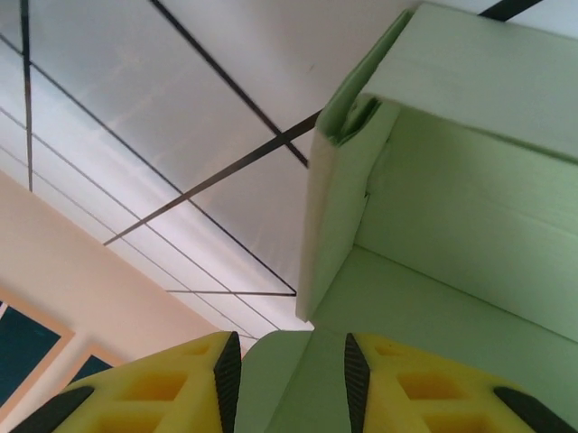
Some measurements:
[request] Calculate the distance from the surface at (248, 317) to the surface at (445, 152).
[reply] 307 millimetres
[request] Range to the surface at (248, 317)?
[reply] 366 millimetres
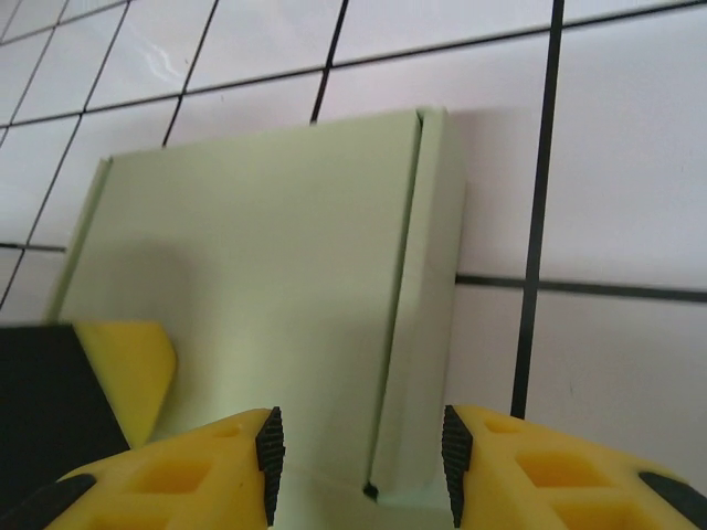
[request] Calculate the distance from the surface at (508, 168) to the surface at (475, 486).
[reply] 112 millimetres
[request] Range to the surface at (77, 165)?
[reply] 280 millimetres
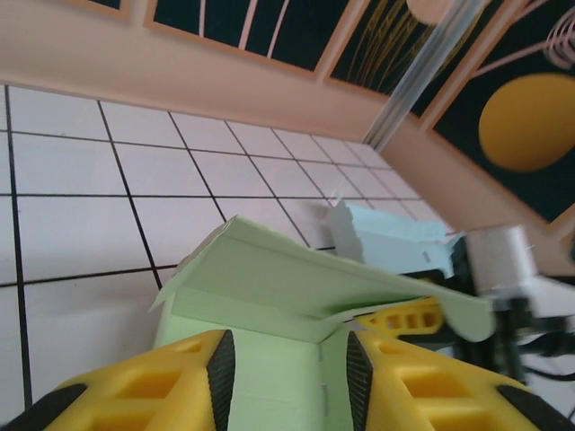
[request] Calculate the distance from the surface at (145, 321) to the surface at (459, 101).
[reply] 755 millimetres
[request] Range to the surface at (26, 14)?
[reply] 419 millimetres
